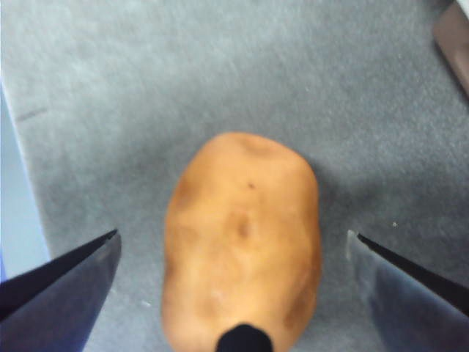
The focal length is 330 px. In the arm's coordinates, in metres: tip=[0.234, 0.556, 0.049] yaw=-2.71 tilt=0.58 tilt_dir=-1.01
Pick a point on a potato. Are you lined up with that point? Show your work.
Potato: pixel (243, 242)
Where the gripper would land: (240, 238)
Gap right in the picture ≈ 0.004 m
Gap up in the picture ≈ -0.002 m
Picture right, in the arm's axes = (cos(yaw), sin(yaw)) = (cos(-2.71), sin(-2.71)) = (-0.908, -0.418)
Picture up, in the arm's axes = (-sin(yaw), cos(yaw)) = (0.418, -0.908)
Move = gap right × picture right + gap up × picture up = 0.004 × (-0.908, -0.418) + (-0.002) × (0.418, -0.908) = (-0.004, 0.000) m
Target = tip + move = (0.234, 0.556) + (-0.004, 0.000) = (0.230, 0.556) m
Length of the move = √((-0.004)² + 0.000²) = 0.004 m
Lined up (within 0.02 m)? 0.004 < 0.02, so yes
